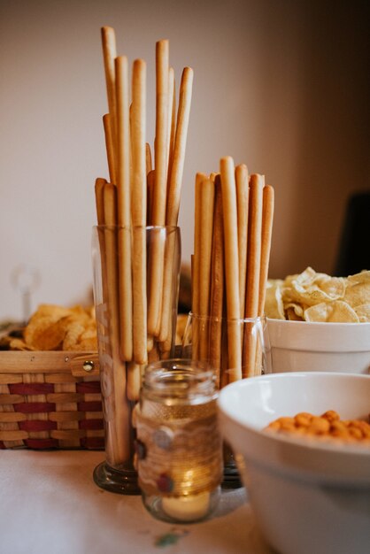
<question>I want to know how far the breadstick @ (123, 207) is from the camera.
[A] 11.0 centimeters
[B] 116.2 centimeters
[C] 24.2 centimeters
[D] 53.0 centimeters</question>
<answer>[D] 53.0 centimeters</answer>
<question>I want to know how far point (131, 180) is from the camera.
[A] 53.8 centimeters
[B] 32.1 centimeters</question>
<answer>[A] 53.8 centimeters</answer>
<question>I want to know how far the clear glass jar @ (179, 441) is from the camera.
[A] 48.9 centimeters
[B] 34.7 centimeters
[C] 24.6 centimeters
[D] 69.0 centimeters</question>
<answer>[A] 48.9 centimeters</answer>
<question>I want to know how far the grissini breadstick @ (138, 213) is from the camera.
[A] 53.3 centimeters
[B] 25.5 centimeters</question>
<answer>[A] 53.3 centimeters</answer>
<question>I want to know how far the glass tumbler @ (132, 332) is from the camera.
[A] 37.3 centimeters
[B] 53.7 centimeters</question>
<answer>[B] 53.7 centimeters</answer>
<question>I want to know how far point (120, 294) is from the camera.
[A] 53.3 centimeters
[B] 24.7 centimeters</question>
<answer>[A] 53.3 centimeters</answer>
